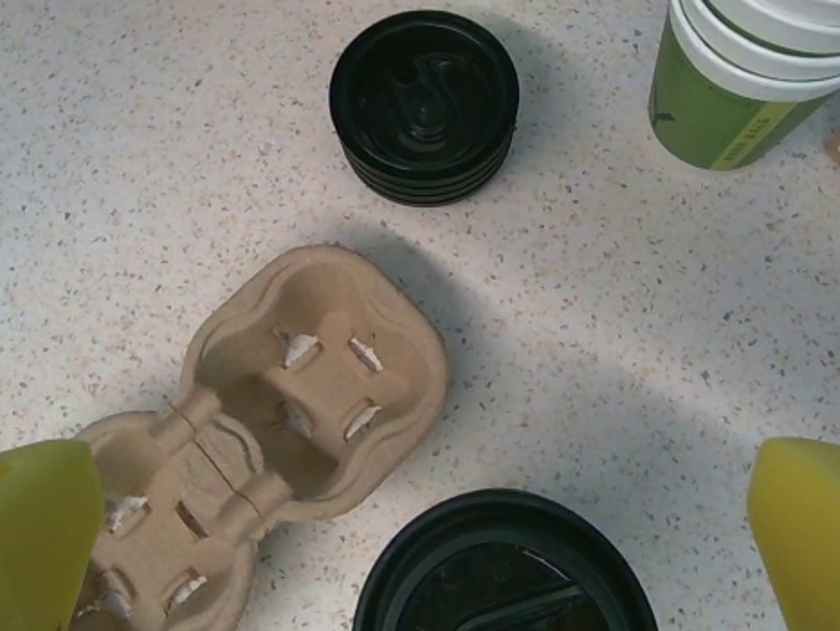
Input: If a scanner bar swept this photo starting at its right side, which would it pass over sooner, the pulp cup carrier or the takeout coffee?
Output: The takeout coffee.
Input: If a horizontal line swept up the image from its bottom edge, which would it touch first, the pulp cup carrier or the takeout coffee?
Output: The takeout coffee.
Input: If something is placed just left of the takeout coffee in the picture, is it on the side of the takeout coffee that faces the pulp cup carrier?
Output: Yes.
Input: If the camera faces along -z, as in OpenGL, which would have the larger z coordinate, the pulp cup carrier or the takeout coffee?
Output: The takeout coffee.
